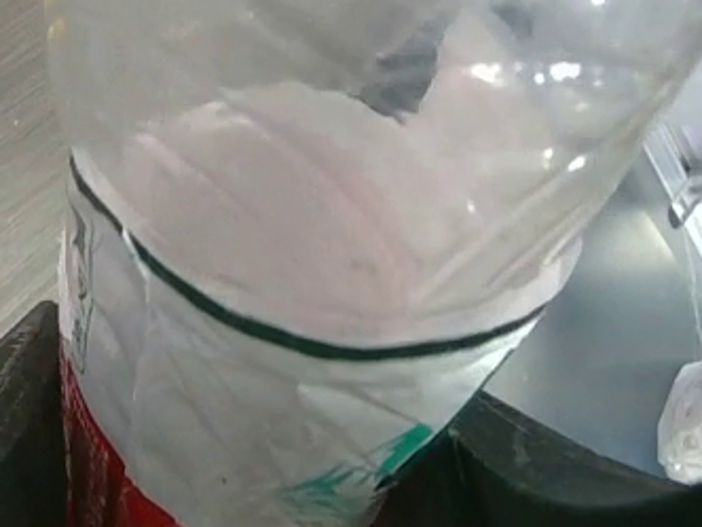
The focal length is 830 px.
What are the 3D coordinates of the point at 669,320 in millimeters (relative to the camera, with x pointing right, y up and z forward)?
(285, -51, 801)

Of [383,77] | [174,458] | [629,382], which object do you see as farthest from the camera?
[629,382]

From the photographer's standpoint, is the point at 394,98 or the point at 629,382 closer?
the point at 394,98

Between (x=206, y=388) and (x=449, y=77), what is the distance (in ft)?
0.131

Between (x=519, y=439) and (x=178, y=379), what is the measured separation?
37mm

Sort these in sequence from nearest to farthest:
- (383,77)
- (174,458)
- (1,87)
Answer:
1. (383,77)
2. (174,458)
3. (1,87)

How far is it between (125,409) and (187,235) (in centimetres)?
2.7

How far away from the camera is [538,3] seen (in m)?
0.073

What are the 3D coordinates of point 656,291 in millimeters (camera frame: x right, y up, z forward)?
(272, -24, 793)

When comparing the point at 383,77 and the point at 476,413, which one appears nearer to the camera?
the point at 383,77

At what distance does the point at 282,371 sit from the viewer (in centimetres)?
8.3

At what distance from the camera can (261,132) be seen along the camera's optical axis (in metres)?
0.076

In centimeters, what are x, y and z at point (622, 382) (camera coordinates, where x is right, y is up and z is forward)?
(23.0, -10.1, 75.4)

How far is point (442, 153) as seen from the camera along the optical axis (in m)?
0.075

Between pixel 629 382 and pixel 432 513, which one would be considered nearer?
pixel 432 513

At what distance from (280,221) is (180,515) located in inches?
1.76

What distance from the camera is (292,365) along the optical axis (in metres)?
0.082

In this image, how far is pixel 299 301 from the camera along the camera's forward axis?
0.078 meters

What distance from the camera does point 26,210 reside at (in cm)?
43.8

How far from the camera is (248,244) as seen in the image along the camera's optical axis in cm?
7.8

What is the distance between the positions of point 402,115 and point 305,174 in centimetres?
1.0

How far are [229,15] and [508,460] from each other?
5.1 centimetres

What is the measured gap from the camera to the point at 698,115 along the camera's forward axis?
780 millimetres
